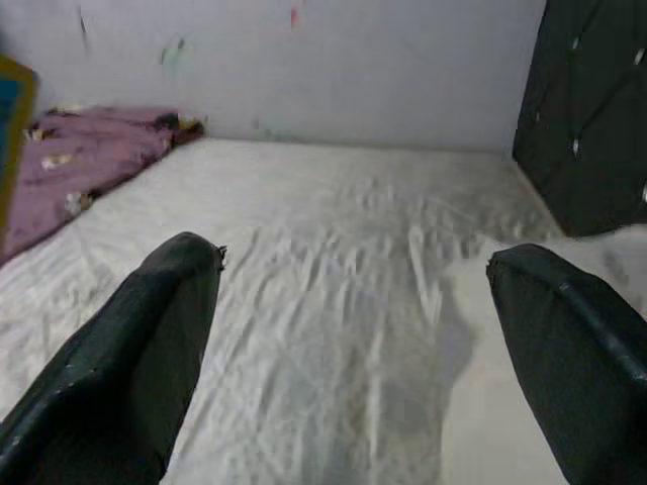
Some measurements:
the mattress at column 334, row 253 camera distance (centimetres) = 82.3
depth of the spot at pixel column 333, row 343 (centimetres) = 61.4
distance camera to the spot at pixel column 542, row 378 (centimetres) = 8.1
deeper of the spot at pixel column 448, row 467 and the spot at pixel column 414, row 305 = spot at pixel column 414, row 305
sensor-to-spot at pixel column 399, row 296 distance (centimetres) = 70.8
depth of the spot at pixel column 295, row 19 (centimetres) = 125.3
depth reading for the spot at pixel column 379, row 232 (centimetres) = 88.8
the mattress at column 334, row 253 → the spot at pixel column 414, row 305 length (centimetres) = 20.5
